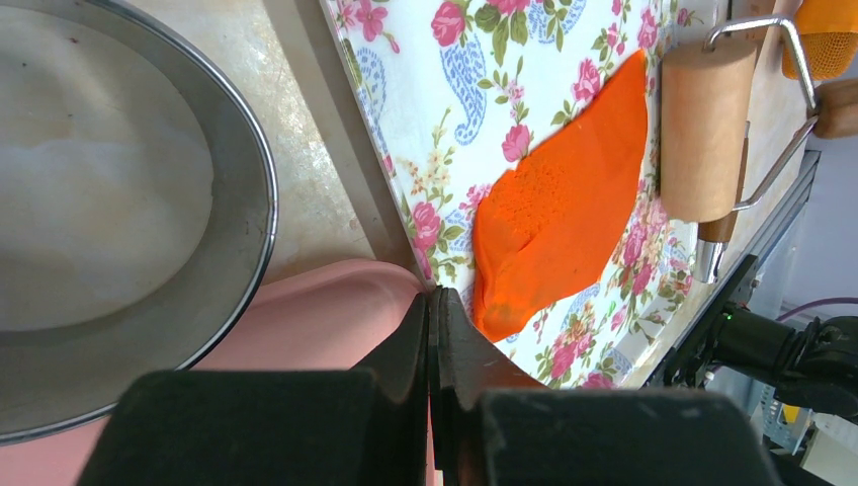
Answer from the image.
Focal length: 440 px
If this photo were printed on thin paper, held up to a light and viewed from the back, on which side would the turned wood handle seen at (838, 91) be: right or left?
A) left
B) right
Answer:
A)
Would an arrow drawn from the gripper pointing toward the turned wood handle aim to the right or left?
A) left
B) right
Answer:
B)
